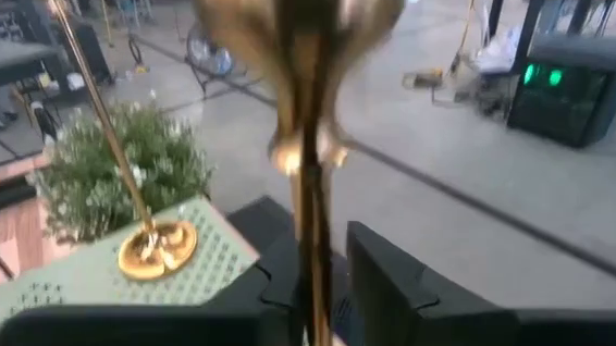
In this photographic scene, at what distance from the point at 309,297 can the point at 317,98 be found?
46 mm

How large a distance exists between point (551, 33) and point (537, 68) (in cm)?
40.1

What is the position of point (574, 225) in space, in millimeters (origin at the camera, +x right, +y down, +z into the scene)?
(1217, 242, 1657)

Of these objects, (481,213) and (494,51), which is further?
(494,51)

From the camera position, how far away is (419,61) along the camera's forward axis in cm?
363.4

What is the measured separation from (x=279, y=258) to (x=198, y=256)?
0.241m

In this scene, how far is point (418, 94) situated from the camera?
2.988m

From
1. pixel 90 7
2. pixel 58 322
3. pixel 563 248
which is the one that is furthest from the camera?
pixel 90 7

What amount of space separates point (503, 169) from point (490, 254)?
0.708 metres

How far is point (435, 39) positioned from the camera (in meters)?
4.177

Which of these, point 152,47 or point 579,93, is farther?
point 152,47

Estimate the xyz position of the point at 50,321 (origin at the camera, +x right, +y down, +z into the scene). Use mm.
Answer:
(-26, 15, 35)

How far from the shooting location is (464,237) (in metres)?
1.633

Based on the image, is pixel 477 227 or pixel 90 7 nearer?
pixel 477 227

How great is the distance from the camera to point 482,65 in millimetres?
2905

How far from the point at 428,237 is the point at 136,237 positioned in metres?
1.540

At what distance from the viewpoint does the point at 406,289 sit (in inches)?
2.59

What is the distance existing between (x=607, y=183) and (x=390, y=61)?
228.9 cm

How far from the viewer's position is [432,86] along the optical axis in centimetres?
309.9

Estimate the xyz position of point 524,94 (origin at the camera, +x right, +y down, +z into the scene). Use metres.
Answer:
(1.376, -0.503, 2.304)

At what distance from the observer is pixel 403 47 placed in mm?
4042

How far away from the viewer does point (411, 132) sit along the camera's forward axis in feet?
8.091

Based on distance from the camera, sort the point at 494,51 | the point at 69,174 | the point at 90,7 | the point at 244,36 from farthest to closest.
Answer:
the point at 90,7 > the point at 494,51 > the point at 69,174 > the point at 244,36
